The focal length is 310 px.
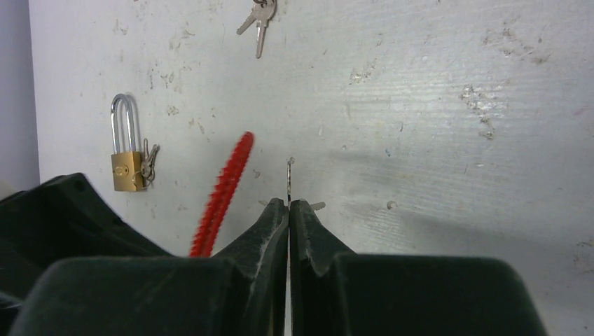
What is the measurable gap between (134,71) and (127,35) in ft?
0.150

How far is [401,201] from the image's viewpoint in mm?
178

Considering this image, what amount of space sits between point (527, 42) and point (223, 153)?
0.219 meters

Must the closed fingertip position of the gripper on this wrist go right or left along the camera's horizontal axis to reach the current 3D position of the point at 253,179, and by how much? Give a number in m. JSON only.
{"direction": "left", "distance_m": 0.030}

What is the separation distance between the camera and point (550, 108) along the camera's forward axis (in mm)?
135

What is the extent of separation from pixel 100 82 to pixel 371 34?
38.0 centimetres

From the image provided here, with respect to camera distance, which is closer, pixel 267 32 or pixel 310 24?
pixel 310 24

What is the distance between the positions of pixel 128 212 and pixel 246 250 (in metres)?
0.361

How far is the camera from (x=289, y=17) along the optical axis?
8.44 inches

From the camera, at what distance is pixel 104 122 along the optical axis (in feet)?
1.329

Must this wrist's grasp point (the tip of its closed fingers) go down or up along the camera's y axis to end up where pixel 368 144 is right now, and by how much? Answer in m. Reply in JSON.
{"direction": "up", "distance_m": 0.032}

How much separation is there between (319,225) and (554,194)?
0.114 metres

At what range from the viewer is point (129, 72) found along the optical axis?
13.94 inches

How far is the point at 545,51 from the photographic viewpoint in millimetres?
134

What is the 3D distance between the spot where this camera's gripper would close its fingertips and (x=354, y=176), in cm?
6.2

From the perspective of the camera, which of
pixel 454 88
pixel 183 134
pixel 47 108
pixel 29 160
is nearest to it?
pixel 454 88

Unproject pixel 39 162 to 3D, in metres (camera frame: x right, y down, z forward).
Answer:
(-0.508, -0.009, 0.597)

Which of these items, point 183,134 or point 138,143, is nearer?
point 183,134

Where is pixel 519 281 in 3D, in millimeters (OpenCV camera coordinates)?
(25, 12, 33)

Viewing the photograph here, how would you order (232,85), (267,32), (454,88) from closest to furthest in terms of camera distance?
(454,88)
(267,32)
(232,85)

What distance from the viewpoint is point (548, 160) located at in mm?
136

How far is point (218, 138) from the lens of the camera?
0.270 m

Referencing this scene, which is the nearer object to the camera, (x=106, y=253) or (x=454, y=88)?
(x=454, y=88)

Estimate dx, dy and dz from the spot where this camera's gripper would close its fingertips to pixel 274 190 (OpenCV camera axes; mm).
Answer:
(-12, 0, 86)

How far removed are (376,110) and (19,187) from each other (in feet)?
2.430

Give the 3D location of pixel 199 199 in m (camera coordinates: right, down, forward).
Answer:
(-0.091, 0.030, 0.292)

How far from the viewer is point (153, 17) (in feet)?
1.042
